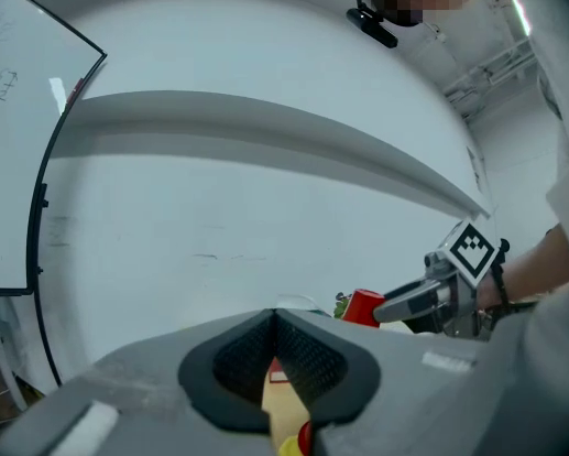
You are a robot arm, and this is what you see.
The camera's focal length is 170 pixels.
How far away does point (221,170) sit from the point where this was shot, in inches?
21.2 in
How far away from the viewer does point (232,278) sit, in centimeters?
51.7 cm
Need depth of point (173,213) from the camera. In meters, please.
0.472 m
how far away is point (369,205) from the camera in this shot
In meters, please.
0.741 m
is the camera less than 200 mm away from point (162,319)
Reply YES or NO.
NO
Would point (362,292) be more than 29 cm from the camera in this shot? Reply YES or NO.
NO
